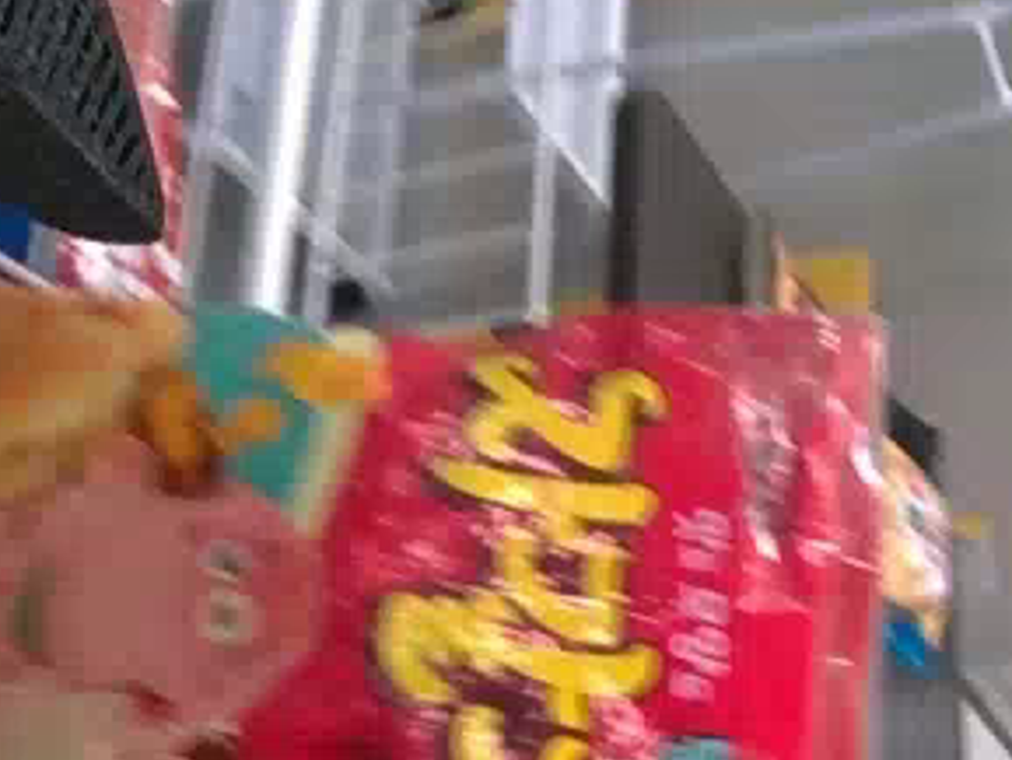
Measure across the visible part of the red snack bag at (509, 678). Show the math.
Actual size ≈ 12.2 cm
Endpoints: (294, 671), (861, 691)
Apparent size = √((861 - 294)² + (691 - 671)²) = 567 px
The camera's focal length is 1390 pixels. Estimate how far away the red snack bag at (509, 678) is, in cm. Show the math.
Distance from the camera = focal length · actual size / apparent size = 1390 · 12.2 / 567 = 29.9 cm
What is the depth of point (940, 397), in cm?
195.7
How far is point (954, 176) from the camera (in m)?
1.722
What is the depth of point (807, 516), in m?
0.313
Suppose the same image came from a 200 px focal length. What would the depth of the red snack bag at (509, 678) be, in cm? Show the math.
Distance from the camera = focal length · actual size / apparent size = 200 · 12.2 / 567 = 4.3 cm
